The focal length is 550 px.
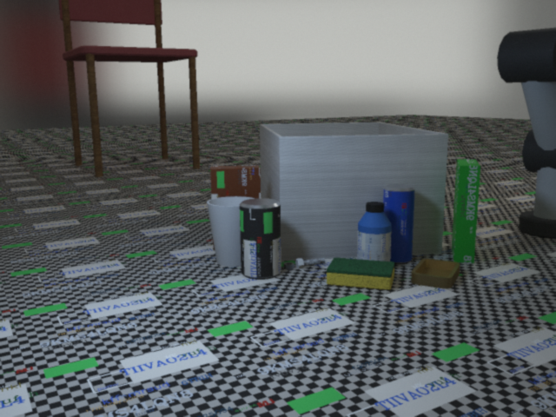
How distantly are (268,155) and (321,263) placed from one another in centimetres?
29.8

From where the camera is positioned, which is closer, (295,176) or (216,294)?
(216,294)

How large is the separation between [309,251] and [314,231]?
0.123ft

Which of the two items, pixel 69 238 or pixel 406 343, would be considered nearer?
pixel 406 343

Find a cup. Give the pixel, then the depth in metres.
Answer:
(226, 228), 0.922 metres

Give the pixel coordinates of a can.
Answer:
[260,238]

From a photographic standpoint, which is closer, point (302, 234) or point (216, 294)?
point (216, 294)

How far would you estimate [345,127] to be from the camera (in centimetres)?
133.7

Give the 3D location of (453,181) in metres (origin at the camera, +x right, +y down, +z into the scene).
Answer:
(0.587, -0.091, 1.818)

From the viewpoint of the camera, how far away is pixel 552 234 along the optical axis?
109.4 centimetres

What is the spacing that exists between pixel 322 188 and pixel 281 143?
109 mm

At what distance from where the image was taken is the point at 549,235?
1098mm

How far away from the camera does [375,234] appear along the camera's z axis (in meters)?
0.885

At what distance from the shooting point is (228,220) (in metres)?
0.916

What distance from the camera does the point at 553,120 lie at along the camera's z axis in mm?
1040

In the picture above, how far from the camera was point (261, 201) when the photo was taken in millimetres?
884

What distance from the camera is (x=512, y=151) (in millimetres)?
2682

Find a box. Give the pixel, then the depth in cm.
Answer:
(466,210), 93.2 cm

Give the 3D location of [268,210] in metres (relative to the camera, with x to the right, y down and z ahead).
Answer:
(-0.014, 0.003, 0.852)

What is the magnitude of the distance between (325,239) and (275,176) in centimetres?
14.7
